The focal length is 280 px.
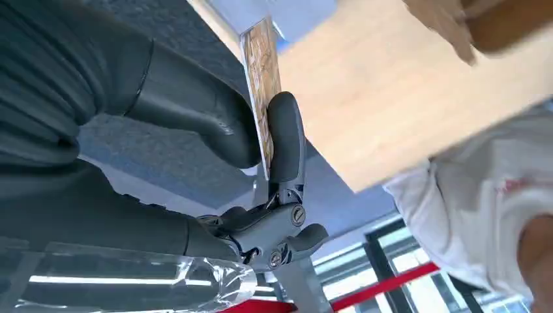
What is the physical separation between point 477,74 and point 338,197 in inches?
78.62

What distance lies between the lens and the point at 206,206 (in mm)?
1921

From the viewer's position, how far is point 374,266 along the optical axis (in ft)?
10.662

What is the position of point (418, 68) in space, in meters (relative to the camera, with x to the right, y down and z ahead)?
(0.186, -0.119, 0.370)

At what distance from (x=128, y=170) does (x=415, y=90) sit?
1415 millimetres

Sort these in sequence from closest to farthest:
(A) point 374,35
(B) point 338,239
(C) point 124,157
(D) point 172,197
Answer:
(A) point 374,35
(C) point 124,157
(D) point 172,197
(B) point 338,239

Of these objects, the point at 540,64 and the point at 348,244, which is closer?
the point at 540,64

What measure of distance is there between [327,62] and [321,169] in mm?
1593

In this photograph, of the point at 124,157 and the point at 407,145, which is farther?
the point at 124,157

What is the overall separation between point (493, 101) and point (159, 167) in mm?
1404

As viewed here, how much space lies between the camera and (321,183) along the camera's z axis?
2.066 meters

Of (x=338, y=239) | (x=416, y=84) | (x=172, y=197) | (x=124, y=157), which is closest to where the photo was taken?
(x=416, y=84)

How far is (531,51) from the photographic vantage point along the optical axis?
407 mm

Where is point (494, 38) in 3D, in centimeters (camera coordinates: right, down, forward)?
(14.1, -7.8, 18.1)

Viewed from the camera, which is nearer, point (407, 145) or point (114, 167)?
point (407, 145)

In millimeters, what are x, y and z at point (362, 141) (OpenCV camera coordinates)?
(144, -29, 472)

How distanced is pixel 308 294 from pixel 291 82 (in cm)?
99.4

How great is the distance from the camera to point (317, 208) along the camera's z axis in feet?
7.871

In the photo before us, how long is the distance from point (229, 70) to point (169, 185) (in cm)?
84.5

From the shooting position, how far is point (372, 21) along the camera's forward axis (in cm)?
29.4

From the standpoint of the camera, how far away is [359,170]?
0.551 meters

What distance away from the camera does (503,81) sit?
1.472ft

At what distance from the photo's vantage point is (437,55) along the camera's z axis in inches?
14.15
